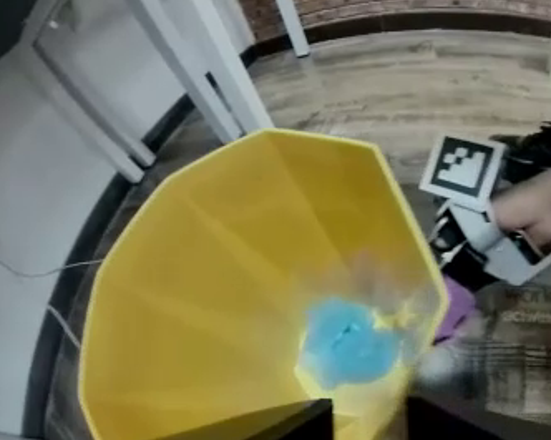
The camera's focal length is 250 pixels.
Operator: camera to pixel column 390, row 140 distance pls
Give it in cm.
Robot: about 57 centimeters
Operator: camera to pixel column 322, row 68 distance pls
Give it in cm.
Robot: about 105 centimeters
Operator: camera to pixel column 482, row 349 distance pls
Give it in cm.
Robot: about 22 centimeters
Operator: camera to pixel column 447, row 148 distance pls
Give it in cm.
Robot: about 20 centimeters
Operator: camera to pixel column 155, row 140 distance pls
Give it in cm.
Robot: about 123 centimeters
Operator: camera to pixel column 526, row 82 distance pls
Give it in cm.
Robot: about 52 centimeters
